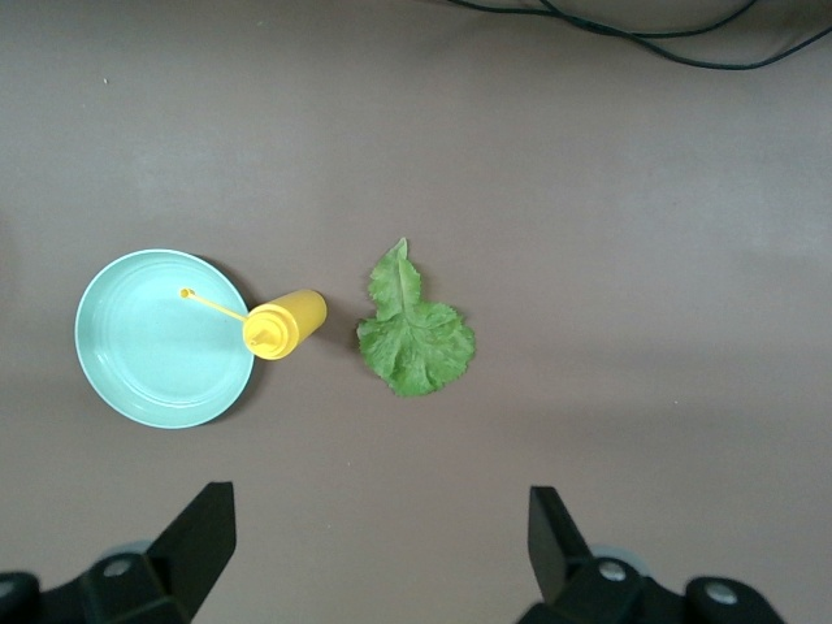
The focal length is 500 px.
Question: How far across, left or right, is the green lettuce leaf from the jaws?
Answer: Right 1.1 cm

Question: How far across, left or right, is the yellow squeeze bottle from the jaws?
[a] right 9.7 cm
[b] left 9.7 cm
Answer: b

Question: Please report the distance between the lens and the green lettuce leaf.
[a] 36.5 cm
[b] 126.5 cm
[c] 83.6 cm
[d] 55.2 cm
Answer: d

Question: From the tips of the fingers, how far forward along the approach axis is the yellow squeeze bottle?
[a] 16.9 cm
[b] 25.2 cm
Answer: b

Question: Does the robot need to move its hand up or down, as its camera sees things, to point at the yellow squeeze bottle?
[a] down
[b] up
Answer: b

